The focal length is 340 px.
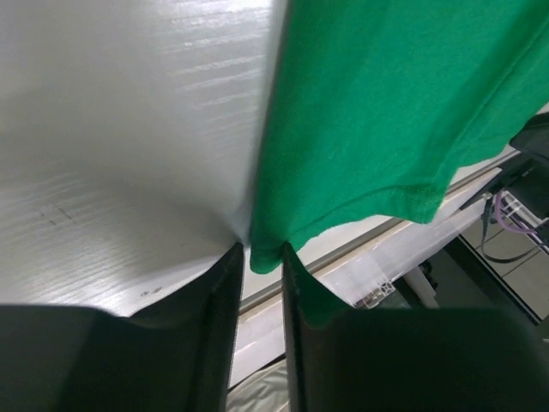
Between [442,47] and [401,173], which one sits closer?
[442,47]

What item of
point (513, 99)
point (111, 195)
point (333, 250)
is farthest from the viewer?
point (333, 250)

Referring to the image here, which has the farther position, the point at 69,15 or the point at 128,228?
the point at 128,228

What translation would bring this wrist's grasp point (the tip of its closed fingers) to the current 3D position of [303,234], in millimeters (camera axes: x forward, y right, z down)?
(19, 20, -4)

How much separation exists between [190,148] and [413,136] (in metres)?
0.112

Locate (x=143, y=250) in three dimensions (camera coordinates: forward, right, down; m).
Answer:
(0.109, -0.042, 0.013)

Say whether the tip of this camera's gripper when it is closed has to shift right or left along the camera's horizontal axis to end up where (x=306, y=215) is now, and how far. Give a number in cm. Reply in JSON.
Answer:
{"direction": "right", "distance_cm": 2.1}

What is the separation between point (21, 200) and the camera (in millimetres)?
68

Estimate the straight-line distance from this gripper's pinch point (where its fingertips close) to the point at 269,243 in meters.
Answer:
0.004

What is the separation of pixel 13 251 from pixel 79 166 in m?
0.029

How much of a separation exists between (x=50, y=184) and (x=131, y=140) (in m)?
0.019

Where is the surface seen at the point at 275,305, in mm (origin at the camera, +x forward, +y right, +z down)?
(250, 1, 71)

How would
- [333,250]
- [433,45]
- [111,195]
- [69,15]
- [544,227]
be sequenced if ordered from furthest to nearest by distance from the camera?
[544,227] > [333,250] > [433,45] > [111,195] > [69,15]

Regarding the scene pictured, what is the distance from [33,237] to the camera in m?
0.078

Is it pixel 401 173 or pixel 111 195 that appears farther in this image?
pixel 401 173

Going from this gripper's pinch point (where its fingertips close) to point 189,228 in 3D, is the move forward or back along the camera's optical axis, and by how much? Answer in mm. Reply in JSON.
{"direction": "back", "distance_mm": 36}

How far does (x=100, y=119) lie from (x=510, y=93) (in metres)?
0.188

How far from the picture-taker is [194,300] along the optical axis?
83 millimetres

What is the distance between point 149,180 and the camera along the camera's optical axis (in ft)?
0.278

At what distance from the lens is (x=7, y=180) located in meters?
0.063

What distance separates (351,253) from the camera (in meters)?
0.267

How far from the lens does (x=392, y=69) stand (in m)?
0.104

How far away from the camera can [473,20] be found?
0.107 metres

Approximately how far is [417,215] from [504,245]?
3.253 m

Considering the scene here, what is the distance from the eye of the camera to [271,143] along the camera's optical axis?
3.96 inches

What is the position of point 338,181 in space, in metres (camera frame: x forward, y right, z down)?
(0.147, 0.028, -0.012)

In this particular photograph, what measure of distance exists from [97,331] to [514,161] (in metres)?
0.442
